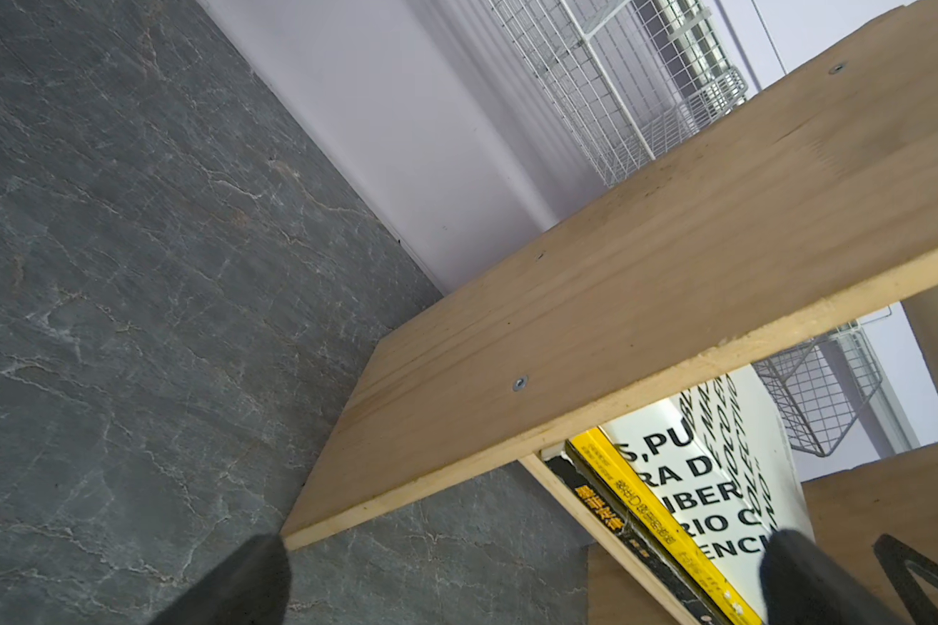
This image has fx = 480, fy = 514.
Does the white book near 703,446 lie within 0.3 m of the gripper's fingertips in a direct line? True or false? -> True.
is the yellow book near 594,446 on the right or left of the robot hand in this shot? -> Right.
Which sideways direction should the gripper take to stay clear of the black book near 589,490? -> Left.
